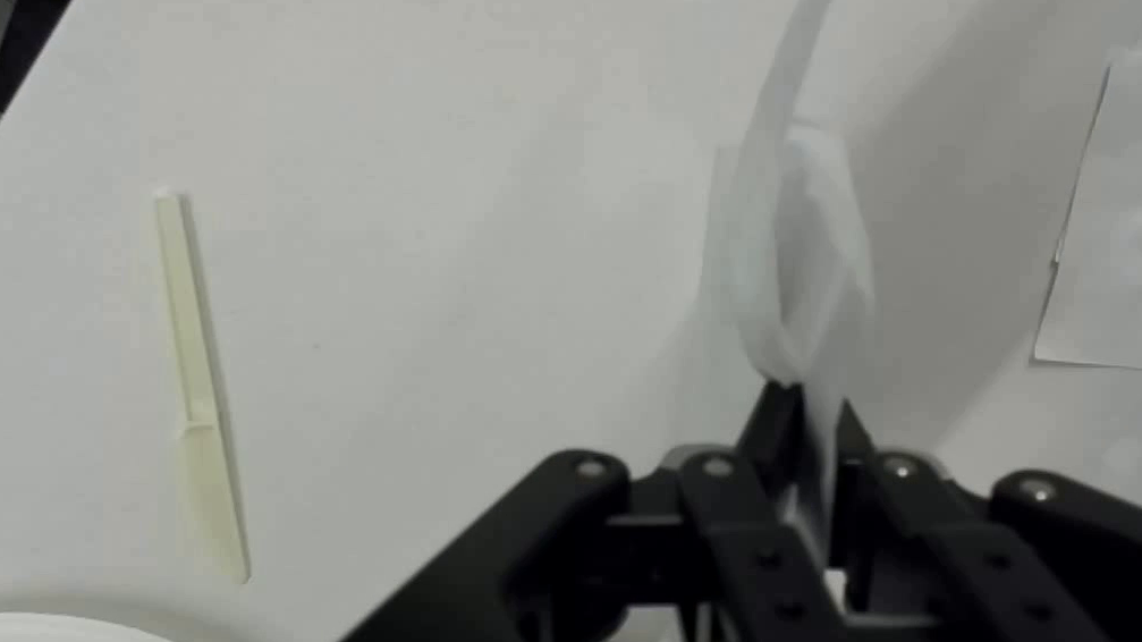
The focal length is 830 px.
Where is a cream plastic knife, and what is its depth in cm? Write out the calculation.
Pixel: (196, 394)
Endpoints: (158, 196), (221, 565)
Span in pixels = sqrt((221 - 158)**2 + (565 - 196)**2) = 374 px
Real span ~ 14.0 cm
Depth = focal length * real span / span in pixels = 830 * 14.0 / 374 = 31.1 cm
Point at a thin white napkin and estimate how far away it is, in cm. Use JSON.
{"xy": [798, 235], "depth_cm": 16.2}
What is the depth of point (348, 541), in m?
0.327
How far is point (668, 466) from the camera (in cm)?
13.2
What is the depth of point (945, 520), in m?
0.113
